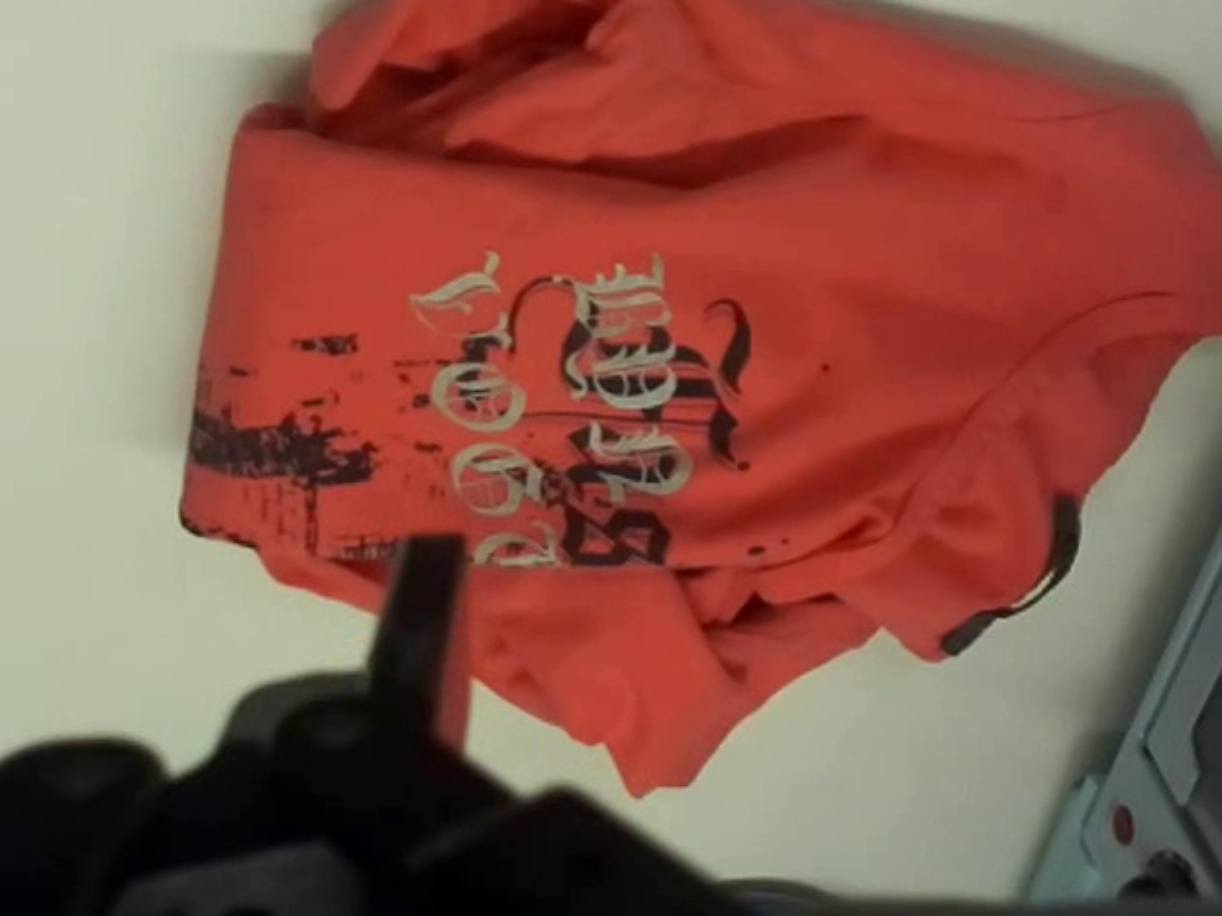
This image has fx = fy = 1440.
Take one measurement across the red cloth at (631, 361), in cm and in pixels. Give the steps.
Physical size ~ 26.9 cm
Edges: (223, 234), (1060, 495)
Size in pixels = sqrt((1060 - 223)**2 + (495 - 234)**2) = 877 px
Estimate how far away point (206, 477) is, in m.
0.416
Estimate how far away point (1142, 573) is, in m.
0.518
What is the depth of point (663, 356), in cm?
40.2
